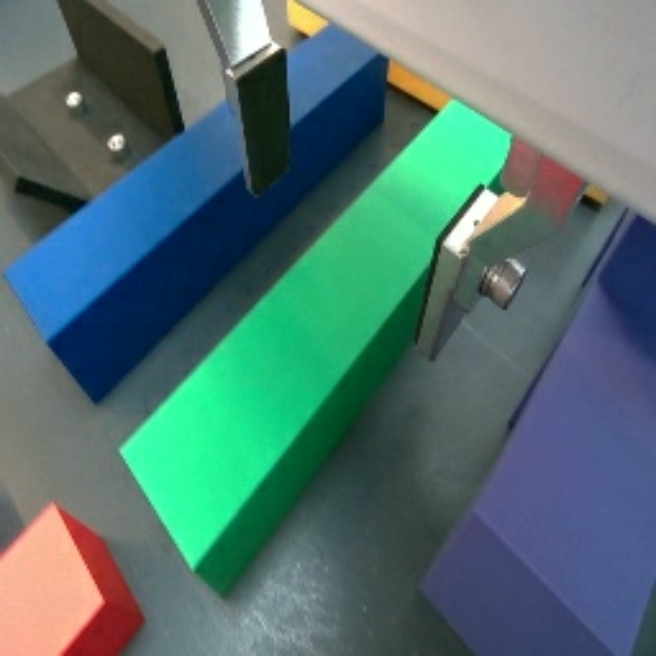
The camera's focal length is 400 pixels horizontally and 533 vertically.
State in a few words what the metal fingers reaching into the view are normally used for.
Gripping and lifting objects
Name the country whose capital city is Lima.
Peru
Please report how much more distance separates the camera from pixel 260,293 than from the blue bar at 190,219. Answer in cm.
2.7 centimetres.
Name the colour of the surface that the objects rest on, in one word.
Grey
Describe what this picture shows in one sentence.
A gripper's two metal fingers are positioned on either side of a long green block, with blue, purple, red and yellow pieces and a dark bracket around it.
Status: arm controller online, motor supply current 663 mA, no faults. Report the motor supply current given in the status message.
663 mA
